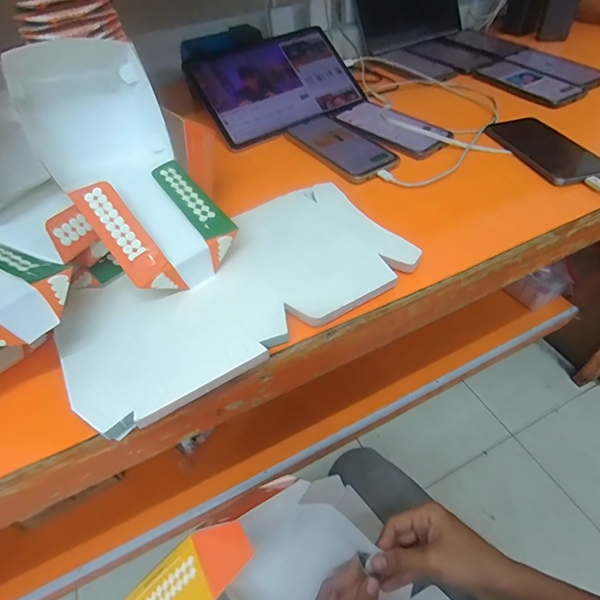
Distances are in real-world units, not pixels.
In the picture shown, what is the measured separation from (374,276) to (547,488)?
37.98 inches

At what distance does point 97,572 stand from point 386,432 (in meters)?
0.77

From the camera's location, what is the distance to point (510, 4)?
31.55 inches

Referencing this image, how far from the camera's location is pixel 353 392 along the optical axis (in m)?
1.06

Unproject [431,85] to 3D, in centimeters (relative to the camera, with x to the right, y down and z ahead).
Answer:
(22.4, -36.7, 65.5)

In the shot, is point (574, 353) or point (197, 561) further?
point (574, 353)

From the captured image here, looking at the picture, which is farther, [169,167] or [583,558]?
[583,558]

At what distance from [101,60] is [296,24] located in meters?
0.51

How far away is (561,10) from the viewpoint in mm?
725

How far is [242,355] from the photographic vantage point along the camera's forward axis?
0.31 meters

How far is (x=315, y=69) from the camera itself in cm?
61.6

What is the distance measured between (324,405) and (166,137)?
82.4 centimetres

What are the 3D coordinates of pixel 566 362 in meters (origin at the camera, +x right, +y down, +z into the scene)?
(0.827, 0.195, 1.189)

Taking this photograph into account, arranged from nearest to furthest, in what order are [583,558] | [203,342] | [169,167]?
[203,342] < [169,167] < [583,558]

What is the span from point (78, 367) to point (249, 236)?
0.20 meters

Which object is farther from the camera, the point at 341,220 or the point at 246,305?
the point at 341,220

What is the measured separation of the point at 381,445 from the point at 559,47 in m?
1.01

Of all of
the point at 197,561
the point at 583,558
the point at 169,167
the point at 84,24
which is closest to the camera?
the point at 197,561

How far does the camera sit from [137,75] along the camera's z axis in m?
0.37

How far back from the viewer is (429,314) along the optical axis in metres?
0.41

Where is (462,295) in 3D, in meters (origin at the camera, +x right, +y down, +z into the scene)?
(0.172, -0.005, 0.407)

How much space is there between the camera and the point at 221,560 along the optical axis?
0.26 meters

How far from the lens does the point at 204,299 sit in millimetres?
351
